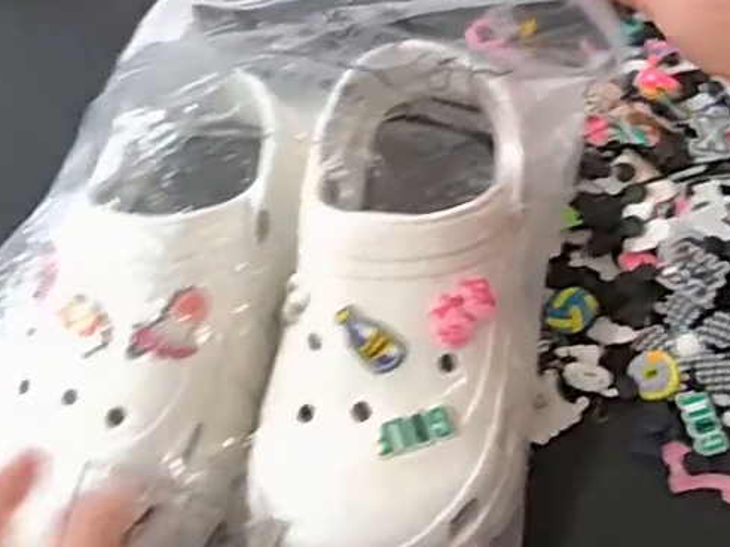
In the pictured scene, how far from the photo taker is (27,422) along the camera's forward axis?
0.333 m

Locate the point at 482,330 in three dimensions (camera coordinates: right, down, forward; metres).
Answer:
(0.045, 0.022, 0.322)

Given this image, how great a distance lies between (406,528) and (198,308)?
4.73 inches

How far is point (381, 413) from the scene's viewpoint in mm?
313

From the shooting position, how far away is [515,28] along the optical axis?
0.562 meters

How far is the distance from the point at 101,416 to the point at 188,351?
0.040m

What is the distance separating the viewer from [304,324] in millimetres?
324

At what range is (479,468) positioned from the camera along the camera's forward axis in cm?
31.6

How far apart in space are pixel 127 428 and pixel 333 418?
0.079m

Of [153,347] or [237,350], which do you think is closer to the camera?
[153,347]

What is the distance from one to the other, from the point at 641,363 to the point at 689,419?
0.034 m

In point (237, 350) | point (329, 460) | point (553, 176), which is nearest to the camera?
point (329, 460)

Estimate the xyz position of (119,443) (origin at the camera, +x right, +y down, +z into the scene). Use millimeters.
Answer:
(-91, 63, 319)

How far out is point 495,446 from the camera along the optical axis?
1.057ft

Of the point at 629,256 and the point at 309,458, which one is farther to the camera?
the point at 629,256

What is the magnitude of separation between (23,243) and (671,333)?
296 mm

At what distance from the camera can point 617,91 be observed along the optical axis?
49.8 centimetres

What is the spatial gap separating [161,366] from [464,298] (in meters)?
0.120

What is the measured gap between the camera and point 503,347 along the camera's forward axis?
331 millimetres

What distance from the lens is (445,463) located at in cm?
31.2

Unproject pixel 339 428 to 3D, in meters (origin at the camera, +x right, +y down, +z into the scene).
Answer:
(-0.009, 0.057, 0.313)

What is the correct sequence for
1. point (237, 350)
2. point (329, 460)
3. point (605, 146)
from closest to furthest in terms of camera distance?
point (329, 460)
point (237, 350)
point (605, 146)

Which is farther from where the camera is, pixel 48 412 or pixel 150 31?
pixel 150 31
